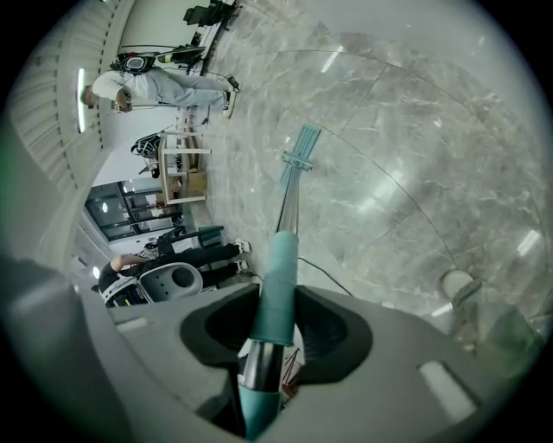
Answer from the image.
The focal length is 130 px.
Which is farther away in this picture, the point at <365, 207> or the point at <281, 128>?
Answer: It would be the point at <281, 128>.
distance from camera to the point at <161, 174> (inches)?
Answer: Its depth is about 55.0 inches.
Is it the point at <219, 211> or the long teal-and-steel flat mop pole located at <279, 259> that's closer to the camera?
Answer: Should be the long teal-and-steel flat mop pole located at <279, 259>.
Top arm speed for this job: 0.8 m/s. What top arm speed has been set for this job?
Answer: The top arm speed is set to 0.8 m/s.
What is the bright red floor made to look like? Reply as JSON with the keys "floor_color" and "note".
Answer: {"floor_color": "grey", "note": "The floor is not bright red; it is a shiny grey with a marble-like pattern."}
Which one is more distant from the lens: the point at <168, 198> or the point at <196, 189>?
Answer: I'd go with the point at <196, 189>.
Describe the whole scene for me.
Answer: A wide fisheye view, turned on its side, shows a gripper holding a pole over a shiny marble-look floor. One person is standing and another is sitting on a chair, with a table between them. Lights reflect off the floor, and part of a clear plastic bag seems to show at the lower right.
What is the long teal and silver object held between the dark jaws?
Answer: It is a mop, with a flat teal head at its far end.
